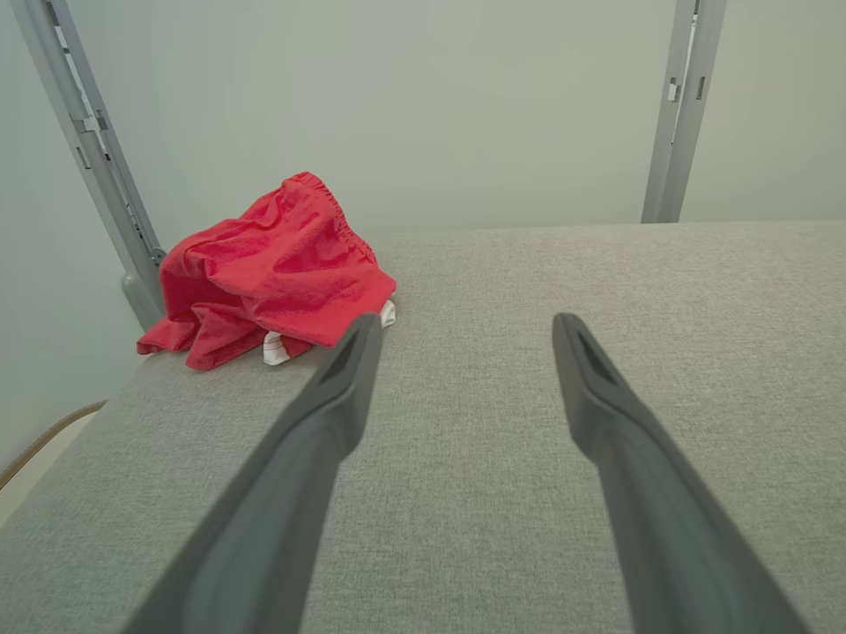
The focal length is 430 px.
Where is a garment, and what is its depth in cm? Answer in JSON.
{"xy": [277, 271], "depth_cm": 28.9}
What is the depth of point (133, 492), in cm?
23.7
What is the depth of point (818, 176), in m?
0.756
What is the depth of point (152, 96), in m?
0.712
